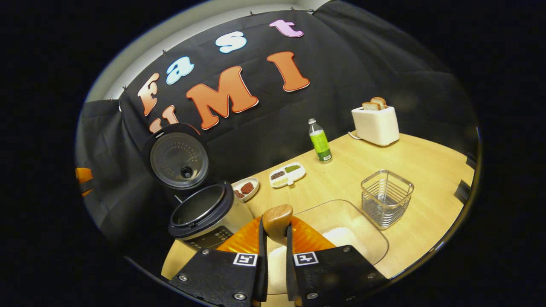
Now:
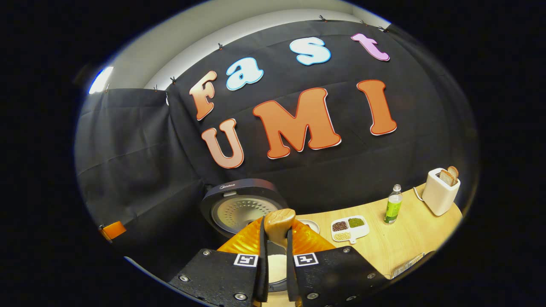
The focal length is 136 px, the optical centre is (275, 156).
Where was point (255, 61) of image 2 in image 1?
[188, 58]
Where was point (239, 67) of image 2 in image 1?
[176, 65]
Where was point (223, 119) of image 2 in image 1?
[165, 108]
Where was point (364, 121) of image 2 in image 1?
[277, 83]
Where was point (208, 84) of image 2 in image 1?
[152, 84]
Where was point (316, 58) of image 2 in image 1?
[234, 46]
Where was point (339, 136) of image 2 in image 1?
[255, 97]
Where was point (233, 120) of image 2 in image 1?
[172, 106]
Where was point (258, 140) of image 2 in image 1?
[193, 118]
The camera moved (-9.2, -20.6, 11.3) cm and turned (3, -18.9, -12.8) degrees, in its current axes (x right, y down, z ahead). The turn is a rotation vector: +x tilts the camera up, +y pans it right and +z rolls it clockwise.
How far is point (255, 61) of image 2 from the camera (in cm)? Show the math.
In image 1: (188, 58)
Lens distortion: too large to triangulate
Estimated depth ≈ 57.4 cm
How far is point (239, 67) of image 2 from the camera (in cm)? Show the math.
In image 1: (176, 65)
Lens distortion: too large to triangulate
Estimated depth ≈ 61.3 cm
